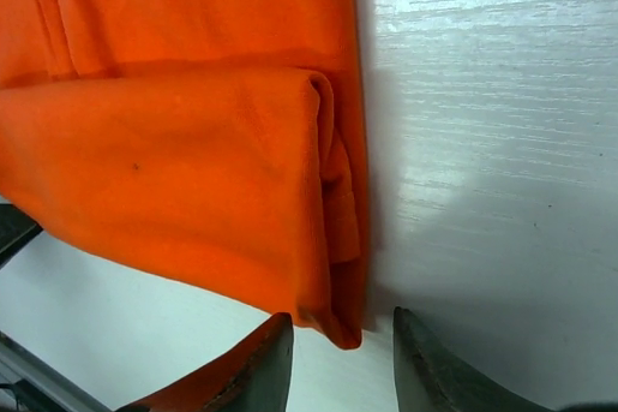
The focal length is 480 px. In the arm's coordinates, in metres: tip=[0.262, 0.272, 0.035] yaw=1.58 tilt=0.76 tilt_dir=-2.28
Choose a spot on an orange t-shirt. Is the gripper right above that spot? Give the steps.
Orange t-shirt: pixel (171, 119)
Where the gripper would land: (342, 321)
Gap right in the image ~ -0.054 m
Gap up in the image ~ 0.061 m
Image right, in the arm's axes = (cos(yaw), sin(yaw)) = (cos(1.58), sin(1.58)) = (-0.009, 1.000)
Image up, in the arm's axes = (-sin(yaw), cos(yaw)) = (-1.000, -0.009)
Move = gap right * image right + gap up * image up = -0.054 * (-0.009, 1.000) + 0.061 * (-1.000, -0.009) = (-0.061, -0.055) m
Goal = tip + move = (0.262, 0.272) + (-0.061, -0.055) = (0.201, 0.217) m
Distance to move = sqrt((-0.061)**2 + (-0.055)**2) = 0.082 m
Lined up (within 0.02 m)? 0.082 >= 0.02, so no
